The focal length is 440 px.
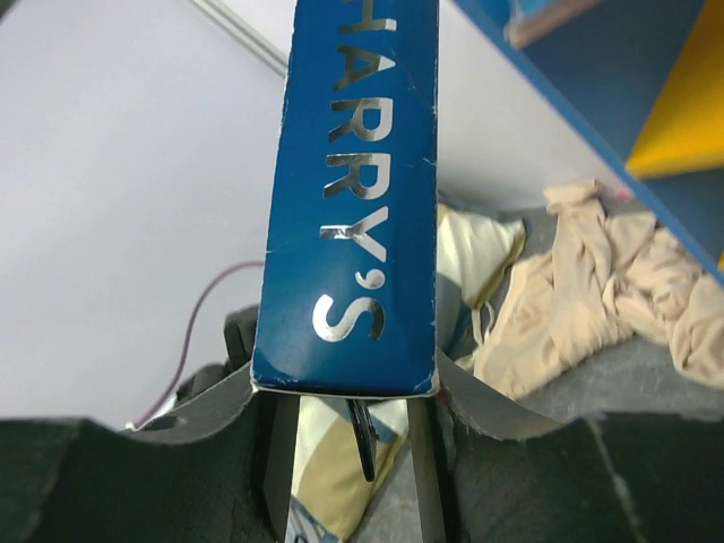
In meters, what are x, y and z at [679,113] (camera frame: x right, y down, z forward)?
(0.214, -0.106, 0.293)

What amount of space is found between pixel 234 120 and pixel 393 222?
88.6 centimetres

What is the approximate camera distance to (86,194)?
784mm

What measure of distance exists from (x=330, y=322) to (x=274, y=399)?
2.6cm

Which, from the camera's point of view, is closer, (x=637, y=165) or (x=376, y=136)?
(x=376, y=136)

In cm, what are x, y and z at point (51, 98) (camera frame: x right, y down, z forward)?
(-53.3, -30.0, 75.6)

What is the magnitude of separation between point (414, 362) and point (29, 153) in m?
0.912

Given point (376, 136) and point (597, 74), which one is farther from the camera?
point (597, 74)

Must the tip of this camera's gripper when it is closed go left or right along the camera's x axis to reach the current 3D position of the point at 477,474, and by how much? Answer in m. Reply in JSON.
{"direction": "right", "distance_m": 0.017}

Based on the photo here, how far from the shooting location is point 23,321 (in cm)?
75.9

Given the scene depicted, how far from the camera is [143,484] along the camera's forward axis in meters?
0.043

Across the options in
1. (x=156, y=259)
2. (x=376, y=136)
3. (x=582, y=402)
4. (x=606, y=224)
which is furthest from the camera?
(x=156, y=259)

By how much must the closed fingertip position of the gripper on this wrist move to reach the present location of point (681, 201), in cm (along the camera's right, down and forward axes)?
(24.9, -7.5, 18.7)

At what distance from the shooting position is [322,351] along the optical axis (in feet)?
0.247

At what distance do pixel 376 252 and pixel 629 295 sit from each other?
54.4 cm

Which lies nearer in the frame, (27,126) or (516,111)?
(516,111)

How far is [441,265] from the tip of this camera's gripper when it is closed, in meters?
0.645

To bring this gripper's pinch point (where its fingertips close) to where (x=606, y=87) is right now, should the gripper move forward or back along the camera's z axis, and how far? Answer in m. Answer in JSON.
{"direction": "forward", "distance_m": 0.148}

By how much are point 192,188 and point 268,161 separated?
0.525 ft

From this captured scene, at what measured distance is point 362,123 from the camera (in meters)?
0.085

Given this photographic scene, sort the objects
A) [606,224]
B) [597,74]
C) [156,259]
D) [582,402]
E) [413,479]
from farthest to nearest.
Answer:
[156,259] > [413,479] > [606,224] > [582,402] > [597,74]

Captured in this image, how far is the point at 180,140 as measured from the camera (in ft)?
2.754

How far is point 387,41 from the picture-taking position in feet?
0.291

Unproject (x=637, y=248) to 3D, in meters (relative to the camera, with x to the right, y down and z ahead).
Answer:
(0.366, -0.032, 0.578)

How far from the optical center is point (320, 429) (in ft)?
2.485

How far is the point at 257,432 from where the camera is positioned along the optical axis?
0.257 ft

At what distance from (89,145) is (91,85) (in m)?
0.106
